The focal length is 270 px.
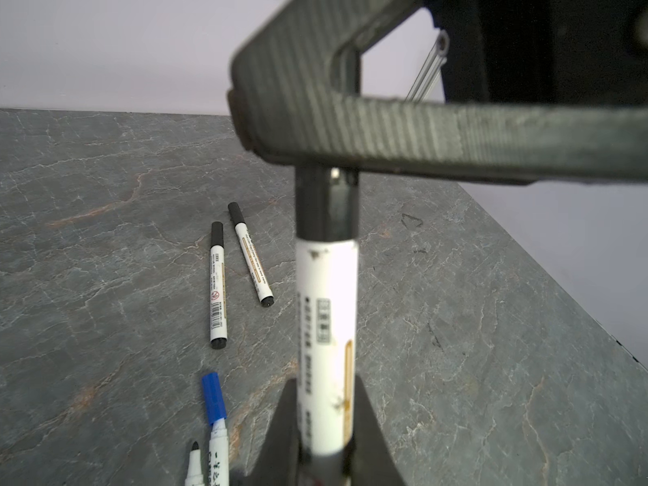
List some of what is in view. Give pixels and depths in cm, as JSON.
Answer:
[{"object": "grey marbled worktop", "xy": [49, 252], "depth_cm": 24.7}, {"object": "slim white marker pen", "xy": [327, 311], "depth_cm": 5.3}]

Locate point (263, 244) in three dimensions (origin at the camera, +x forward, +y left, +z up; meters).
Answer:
(0.338, 0.075, -0.002)

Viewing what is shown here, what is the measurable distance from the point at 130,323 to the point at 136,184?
169mm

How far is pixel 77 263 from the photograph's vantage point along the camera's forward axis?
25.0 centimetres

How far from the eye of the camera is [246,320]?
0.897 ft

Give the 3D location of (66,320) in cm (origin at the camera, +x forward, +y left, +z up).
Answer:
(22.1, 21.3, -6.0)

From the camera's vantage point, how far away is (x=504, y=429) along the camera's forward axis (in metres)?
0.30

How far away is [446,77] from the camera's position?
8.3cm

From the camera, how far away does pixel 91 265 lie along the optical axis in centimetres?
25.3

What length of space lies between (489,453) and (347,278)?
1.099 ft

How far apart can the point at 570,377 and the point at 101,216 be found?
2.010 ft

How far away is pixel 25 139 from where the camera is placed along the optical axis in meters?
0.31

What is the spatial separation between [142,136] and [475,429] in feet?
1.74

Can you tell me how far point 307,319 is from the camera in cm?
5.5

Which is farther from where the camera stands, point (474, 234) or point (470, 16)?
point (474, 234)

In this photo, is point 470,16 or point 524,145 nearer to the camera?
point 524,145

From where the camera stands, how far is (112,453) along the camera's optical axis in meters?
0.19

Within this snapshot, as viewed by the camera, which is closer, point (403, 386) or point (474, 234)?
point (403, 386)
